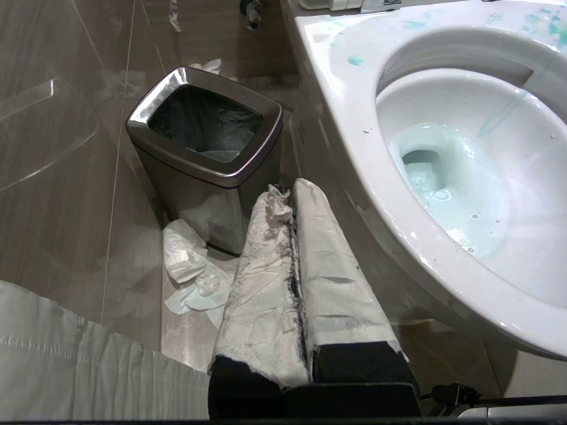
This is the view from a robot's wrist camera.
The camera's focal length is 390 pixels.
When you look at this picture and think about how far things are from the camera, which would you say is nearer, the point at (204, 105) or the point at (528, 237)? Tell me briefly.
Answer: the point at (528, 237)
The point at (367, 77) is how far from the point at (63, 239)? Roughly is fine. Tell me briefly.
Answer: They're about 43 centimetres apart.
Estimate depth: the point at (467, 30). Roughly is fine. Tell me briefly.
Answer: Estimated at 58 centimetres.
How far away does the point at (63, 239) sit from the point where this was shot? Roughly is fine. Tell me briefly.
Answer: 42 centimetres, roughly.
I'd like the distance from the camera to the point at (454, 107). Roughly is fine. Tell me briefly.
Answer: About 66 centimetres from the camera.
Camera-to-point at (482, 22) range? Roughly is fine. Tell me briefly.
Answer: I'd say 58 centimetres.
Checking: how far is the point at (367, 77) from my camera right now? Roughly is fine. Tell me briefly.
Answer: The depth is 53 centimetres.
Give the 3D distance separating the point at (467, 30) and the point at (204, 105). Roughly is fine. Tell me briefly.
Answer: ~45 centimetres
